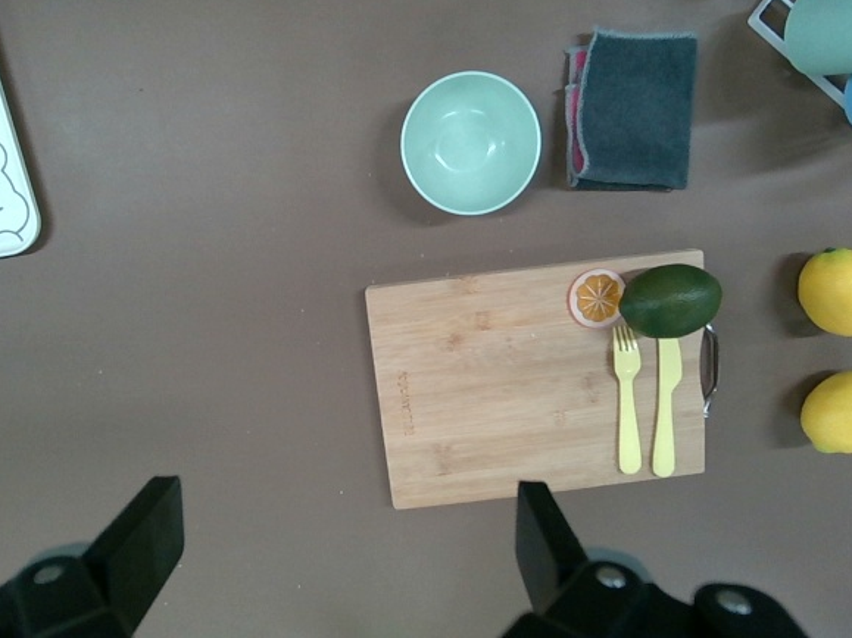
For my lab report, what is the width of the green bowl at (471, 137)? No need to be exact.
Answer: roughly 12 cm
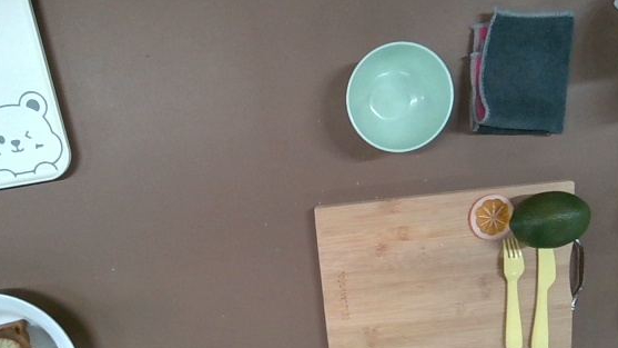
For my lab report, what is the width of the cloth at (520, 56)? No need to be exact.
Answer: roughly 12 cm
